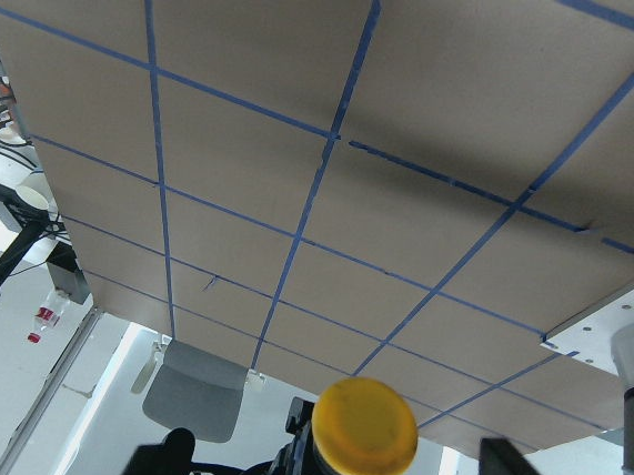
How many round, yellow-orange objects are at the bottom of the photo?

There is one round, yellow-orange object at the bottom.

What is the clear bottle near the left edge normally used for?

It is normally used for holding a liquid, such as a drink.

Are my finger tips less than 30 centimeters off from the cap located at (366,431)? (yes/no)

Yes

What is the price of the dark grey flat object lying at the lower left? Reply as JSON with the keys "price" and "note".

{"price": null, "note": "The price can't be told from the photo."}

